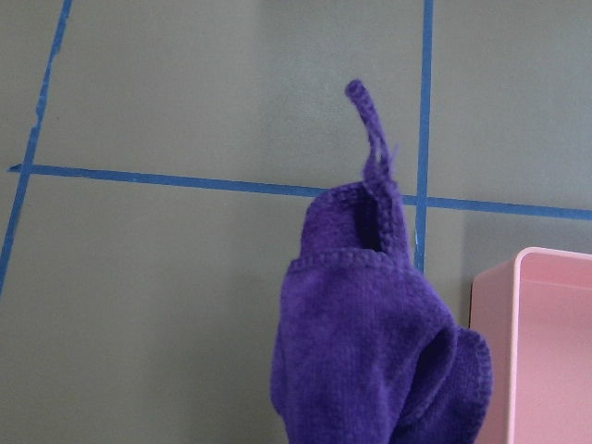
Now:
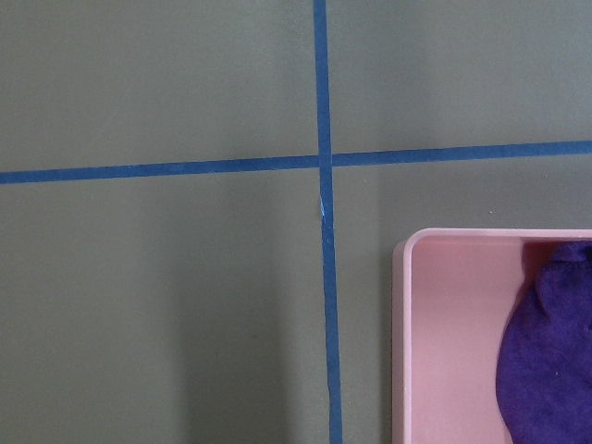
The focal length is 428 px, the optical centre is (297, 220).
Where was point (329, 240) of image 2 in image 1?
[420, 265]
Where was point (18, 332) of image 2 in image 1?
[138, 312]
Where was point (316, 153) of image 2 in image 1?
[415, 194]
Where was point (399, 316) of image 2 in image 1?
[490, 325]
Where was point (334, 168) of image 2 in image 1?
[428, 208]
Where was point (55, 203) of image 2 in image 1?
[191, 205]
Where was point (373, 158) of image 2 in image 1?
[460, 204]
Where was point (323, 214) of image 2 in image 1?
[417, 243]
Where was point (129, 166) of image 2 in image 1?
[260, 184]
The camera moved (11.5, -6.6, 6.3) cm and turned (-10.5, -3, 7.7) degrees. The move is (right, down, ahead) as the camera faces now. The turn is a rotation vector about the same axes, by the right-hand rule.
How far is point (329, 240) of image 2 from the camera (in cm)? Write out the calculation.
Match in image 1: (420, 265)
Lens distortion: small
Without the rotation = (420, 265) rotated by (10.5, 3, -7.7) degrees = (445, 168)
Parallax in x = 445 - 329 = 116 px
Pixels from centre = 445 - 297 = 148 px
Depth = (focal length * move right - pixels from centre * move ahead) / parallax = (428 * 11.5 - 148 * 6.3) / 116 = (4922 - 932.4) / 116 = 3989.6 / 116 = 34.4 cm
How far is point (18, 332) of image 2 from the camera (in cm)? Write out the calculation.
Match in image 1: (138, 312)
Lens distortion: small
Without the rotation = (138, 312) rotated by (10.5, 3, -7.7) degrees = (175, 250)
Parallax in x = 175 - 18 = 157 px
Pixels from centre = 175 - 297 = -122 px
Depth = (focal length * move right - pixels from centre * move ahead) / parallax = (428 * 11.5 - (-122) * 6.3) / 157 = (4922 - (-768.6)) / 157 = 5690.6 / 157 = 36.2 cm
